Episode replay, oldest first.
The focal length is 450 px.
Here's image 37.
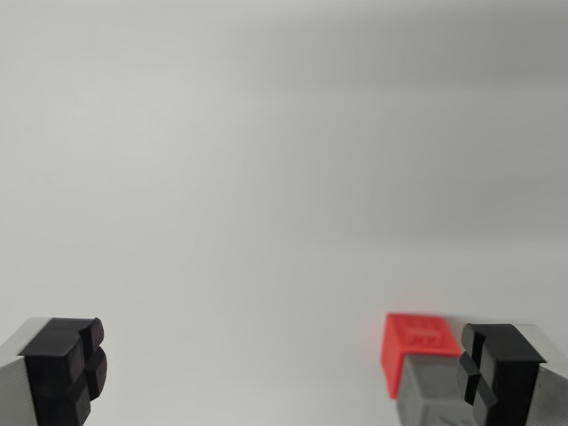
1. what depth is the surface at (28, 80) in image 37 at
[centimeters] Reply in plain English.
Close to 37.1 centimetres.
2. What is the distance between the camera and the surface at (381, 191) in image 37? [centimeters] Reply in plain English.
It's about 39.2 centimetres away.
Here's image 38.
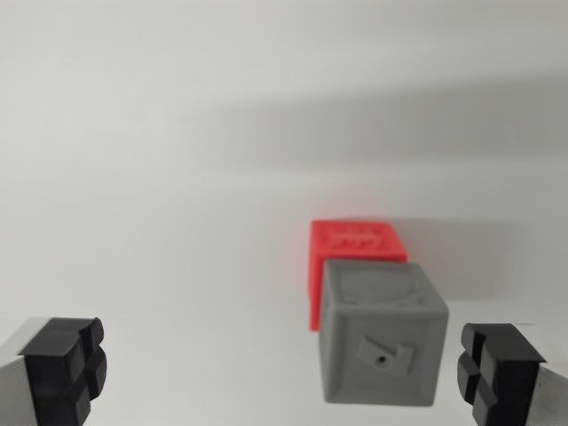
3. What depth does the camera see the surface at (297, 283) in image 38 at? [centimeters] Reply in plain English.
The camera is 32.1 centimetres from the surface at (297, 283) in image 38.
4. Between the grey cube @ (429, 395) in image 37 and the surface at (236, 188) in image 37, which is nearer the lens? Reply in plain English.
The grey cube @ (429, 395) in image 37 is in front.
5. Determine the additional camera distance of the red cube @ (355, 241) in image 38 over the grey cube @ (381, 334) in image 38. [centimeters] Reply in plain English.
About 6.2 centimetres.
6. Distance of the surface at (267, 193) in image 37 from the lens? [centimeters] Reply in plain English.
Approximately 39.5 centimetres.
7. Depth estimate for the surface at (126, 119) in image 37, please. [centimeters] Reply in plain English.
37.8 centimetres or so.
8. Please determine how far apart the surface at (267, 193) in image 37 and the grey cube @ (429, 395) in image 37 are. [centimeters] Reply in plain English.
roughly 20.6 centimetres
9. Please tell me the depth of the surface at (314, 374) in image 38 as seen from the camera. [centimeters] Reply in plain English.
Maybe 34.4 centimetres.
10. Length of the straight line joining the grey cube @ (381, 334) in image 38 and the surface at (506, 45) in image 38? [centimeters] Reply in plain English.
About 19.0 centimetres.
